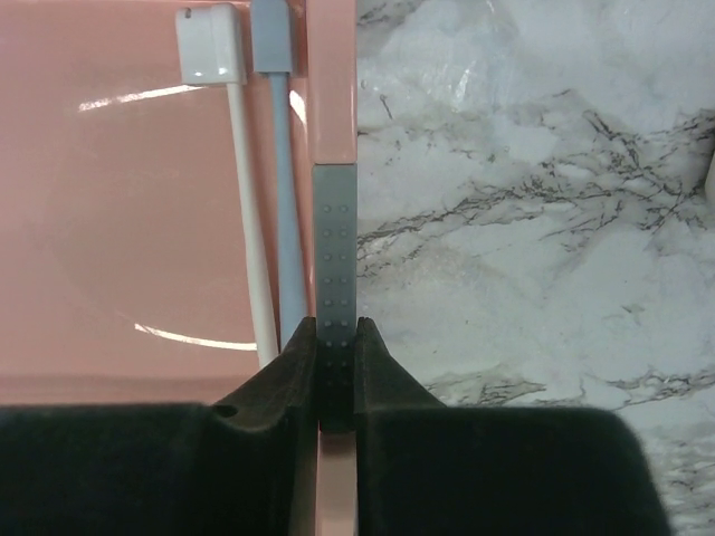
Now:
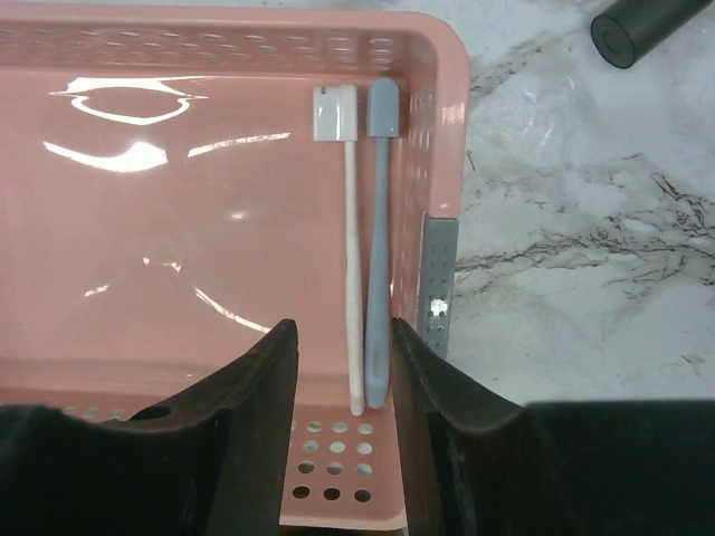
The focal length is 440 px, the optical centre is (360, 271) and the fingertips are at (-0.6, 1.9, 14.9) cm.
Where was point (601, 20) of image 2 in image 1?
out of view
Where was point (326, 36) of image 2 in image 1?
out of view
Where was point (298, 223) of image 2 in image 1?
[186, 195]
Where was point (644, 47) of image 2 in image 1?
out of view
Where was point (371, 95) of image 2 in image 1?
[251, 18]
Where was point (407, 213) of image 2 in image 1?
[308, 169]
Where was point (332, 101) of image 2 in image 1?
[201, 27]
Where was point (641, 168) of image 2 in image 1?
[573, 105]
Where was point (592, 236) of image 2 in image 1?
[526, 185]
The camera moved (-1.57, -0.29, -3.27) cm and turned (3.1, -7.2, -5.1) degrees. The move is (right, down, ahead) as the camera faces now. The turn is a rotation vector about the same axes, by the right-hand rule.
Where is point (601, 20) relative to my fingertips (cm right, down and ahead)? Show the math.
In image 1: out of view, so can't triangulate
Depth ≈ 19.4 cm
Right of the camera ≈ 10.8 cm
Down from the camera ≈ -11.2 cm
Offset = (right, down, depth) − fingertips = (10.8, -11.2, 19.4) − (-0.6, 1.9, 14.9) = (11.4, -13.1, 4.5) cm
Between the fingers? no
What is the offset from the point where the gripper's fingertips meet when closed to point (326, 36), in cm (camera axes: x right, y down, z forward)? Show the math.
In image 1: out of view, so can't triangulate
Depth ≈ 14.7 cm
Right of the camera = (x − centre x) × depth / focal length = (326 − 360) × 14.7 / 440 = -1.1 cm
Down from the camera = (y − centre y) × depth / focal length = (36 − 271) × 14.7 / 440 = -7.9 cm
Offset = (right, down, depth) − fingertips = (-1.1, -7.9, 14.7) − (-0.6, 1.9, 14.9) = (-0.5, -9.8, -0.2) cm
Between the fingers? no
